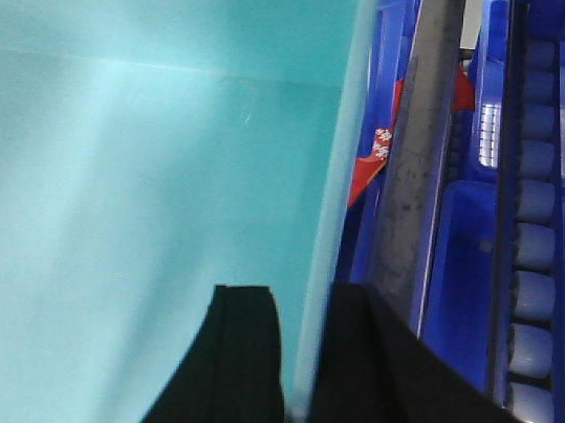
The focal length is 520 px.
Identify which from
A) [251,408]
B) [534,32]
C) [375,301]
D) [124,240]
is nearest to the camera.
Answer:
[251,408]

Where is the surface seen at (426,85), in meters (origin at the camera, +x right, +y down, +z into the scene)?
(0.109, -0.096, 0.390)

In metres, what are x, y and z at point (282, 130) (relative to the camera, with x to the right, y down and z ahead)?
(0.000, -0.036, 0.225)

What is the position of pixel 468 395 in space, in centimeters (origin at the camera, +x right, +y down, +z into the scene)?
(2.7, 2.6, 7.6)

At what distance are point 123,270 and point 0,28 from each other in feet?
0.410

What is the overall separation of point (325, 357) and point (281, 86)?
0.532 ft

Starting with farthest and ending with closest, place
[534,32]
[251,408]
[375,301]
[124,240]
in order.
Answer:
[534,32] → [124,240] → [375,301] → [251,408]

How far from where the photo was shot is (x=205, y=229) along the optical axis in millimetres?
216

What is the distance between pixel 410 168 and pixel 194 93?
182mm

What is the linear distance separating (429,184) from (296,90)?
0.517 ft

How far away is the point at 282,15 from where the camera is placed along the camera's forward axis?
21.4 cm

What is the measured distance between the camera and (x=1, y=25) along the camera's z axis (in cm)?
23.2

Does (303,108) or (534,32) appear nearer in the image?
(303,108)

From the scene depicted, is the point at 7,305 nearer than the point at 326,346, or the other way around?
the point at 326,346

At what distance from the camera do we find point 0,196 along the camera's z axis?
22.6 centimetres

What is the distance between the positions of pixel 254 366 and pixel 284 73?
16.4 centimetres

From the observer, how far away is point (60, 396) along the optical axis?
0.212m

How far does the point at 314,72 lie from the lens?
0.225 meters

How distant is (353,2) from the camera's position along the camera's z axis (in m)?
0.204

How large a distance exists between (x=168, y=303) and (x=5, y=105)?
0.119 m

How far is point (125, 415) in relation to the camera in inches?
8.34

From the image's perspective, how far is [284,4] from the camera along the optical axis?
209 mm

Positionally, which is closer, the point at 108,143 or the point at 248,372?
the point at 248,372
